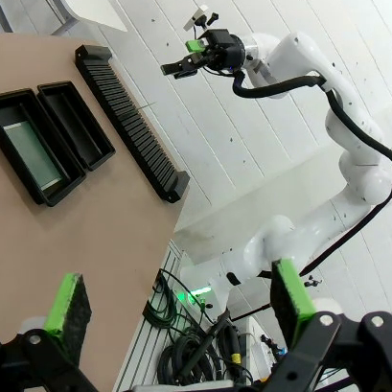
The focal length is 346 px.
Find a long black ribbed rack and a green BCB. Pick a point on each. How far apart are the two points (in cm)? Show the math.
Long black ribbed rack: at (130, 120), depth ≈ 91.2 cm
Green BCB: at (35, 150), depth ≈ 53.0 cm
Difference in the image plane ≈ 13.5 cm
Depth difference = 91.2 - 53.0 = 38.2 cm
Straight-line distance = √(difference in the image plane² + depth difference²) = √(13.5² + 38.2²) = 40.5 cm
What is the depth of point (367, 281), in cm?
207.4
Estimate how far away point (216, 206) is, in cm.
212.4
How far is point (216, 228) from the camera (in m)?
2.110
